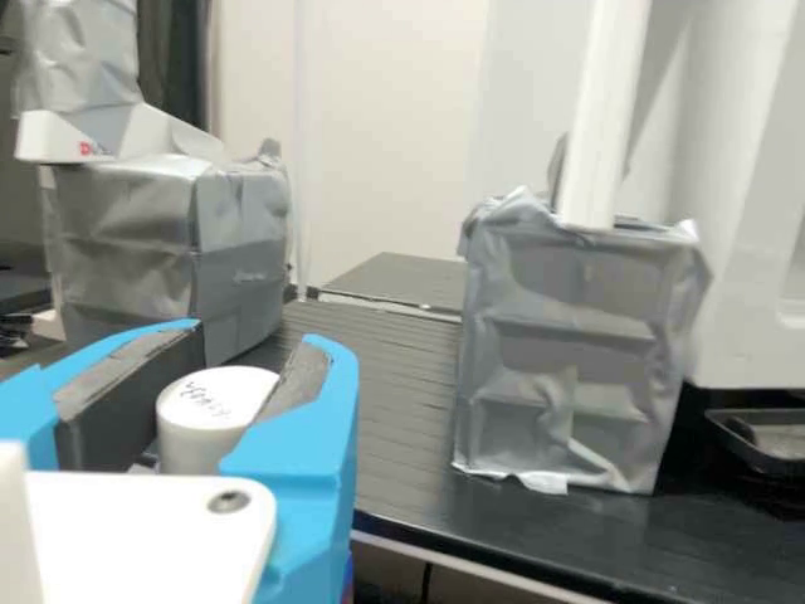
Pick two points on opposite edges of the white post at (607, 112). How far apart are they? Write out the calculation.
Physical size ~ 2.0 cm
Edges: (577, 107), (630, 117)
Size in the image = sqrt((630 - 577)**2 + (117 - 107)**2) = 54 px
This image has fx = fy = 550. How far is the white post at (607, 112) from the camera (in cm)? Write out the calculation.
Distance from the camera = focal length * physical size / size in the image = 550 * 2.0 / 54 = 20.4 cm
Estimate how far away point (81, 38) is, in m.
0.28
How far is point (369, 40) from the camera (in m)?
1.15
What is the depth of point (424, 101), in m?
1.14
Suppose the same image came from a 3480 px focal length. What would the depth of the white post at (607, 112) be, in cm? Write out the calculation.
Distance from the camera = focal length * physical size / size in the image = 3480 * 2.0 / 54 = 128.9 cm
